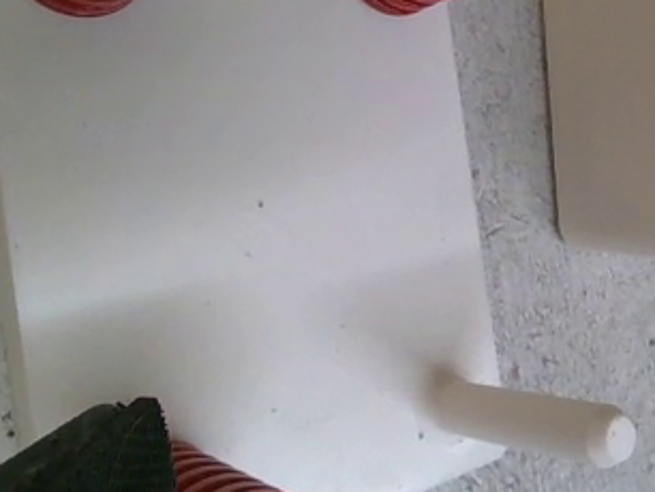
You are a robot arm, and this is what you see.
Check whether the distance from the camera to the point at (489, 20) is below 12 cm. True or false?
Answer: false
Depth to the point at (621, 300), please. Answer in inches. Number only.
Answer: 11.3
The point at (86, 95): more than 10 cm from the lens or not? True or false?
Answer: true
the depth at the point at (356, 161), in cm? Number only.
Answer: 22.4
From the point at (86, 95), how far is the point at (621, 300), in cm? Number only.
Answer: 19.1
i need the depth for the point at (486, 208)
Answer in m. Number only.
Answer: 0.257
